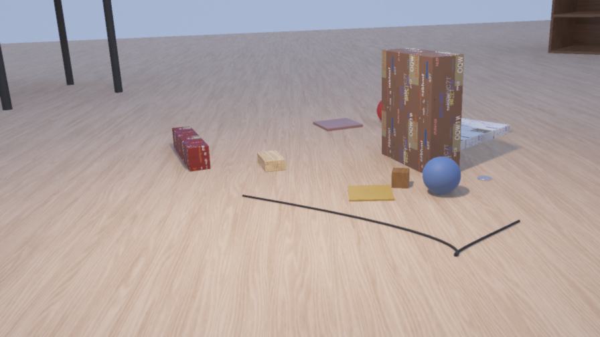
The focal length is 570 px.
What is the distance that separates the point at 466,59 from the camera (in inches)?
101.40

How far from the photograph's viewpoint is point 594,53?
8.327 feet

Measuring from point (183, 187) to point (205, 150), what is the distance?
0.109 meters

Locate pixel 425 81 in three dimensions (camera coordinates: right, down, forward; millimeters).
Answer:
(202, -141, 917)

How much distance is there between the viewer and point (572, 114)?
1.364 metres

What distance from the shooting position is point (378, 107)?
1335 mm

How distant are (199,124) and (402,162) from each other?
610 millimetres

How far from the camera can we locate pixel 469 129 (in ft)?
3.889

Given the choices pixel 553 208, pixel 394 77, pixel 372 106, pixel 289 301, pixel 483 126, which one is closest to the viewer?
pixel 289 301

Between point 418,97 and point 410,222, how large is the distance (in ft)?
0.880

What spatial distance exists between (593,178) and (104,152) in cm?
92.6

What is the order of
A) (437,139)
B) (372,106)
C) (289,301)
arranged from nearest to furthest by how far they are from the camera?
(289,301), (437,139), (372,106)

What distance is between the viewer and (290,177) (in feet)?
3.200

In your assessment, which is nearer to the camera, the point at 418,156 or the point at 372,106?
the point at 418,156

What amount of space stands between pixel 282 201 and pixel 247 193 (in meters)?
0.079

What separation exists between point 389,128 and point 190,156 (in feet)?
1.204

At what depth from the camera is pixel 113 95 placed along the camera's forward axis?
1.962m

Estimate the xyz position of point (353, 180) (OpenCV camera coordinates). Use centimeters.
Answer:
(8.8, 2.1, 94.3)

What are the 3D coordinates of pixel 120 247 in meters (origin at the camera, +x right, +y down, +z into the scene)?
(-0.228, 0.100, 0.723)

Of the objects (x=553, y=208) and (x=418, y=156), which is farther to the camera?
(x=418, y=156)

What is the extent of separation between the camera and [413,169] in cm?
99.1

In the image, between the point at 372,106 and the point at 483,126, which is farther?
the point at 372,106

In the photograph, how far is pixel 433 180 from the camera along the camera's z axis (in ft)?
2.748
